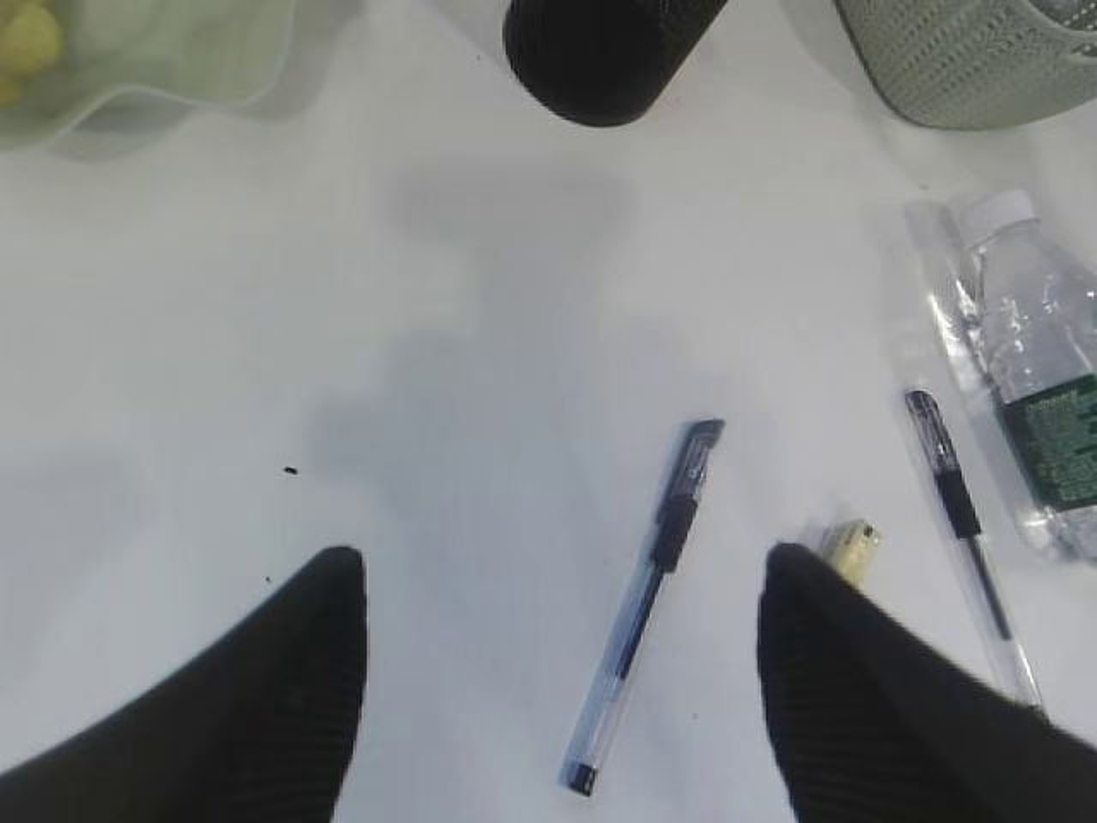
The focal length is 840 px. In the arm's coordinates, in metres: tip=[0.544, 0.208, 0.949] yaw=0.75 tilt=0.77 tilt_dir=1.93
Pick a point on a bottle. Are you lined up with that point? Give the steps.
Bottle: pixel (1034, 342)
Going straight down, the gripper lands at: (367, 645)
Offset right in the image ≈ 0.287 m
Offset up in the image ≈ 0.136 m
Image right, in the arm's axes = (cos(yaw), sin(yaw)) = (cos(0.75), sin(0.75)) = (0.732, 0.682)
Image up, in the arm's axes = (-sin(yaw), cos(yaw)) = (-0.682, 0.732)
Move = offset right · image right + offset up · image up = 0.287 · (0.732, 0.682) + 0.136 · (-0.682, 0.732) = (0.117, 0.295) m
New position = tip + move = (0.544, 0.208) + (0.117, 0.295) = (0.661, 0.503) m
Length of the move = √(0.117² + 0.295²) = 0.317 m
Lined up (within 0.02 m)? 0.317 ≥ 0.02, so no
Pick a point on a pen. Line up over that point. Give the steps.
Pen: pixel (600, 719)
Going straight down, the gripper lands at: (367, 645)
Offset right in the image ≈ 0.083 m
Offset up in the image ≈ -0.024 m
Image right, in the arm's axes = (cos(yaw), sin(yaw)) = (cos(0.75), sin(0.75)) = (0.732, 0.682)
Image up, in the arm's axes = (-sin(yaw), cos(yaw)) = (-0.682, 0.732)
Move = offset right · image right + offset up · image up = 0.083 · (0.732, 0.682) + (-0.024) · (-0.682, 0.732) = (0.077, 0.039) m
New position = tip + move = (0.544, 0.208) + (0.077, 0.039) = (0.621, 0.247) m
Length of the move = √(0.077² + 0.039²) = 0.086 m
Lined up before the move (within 0.02 m)? 0.086 ≥ 0.02, so no
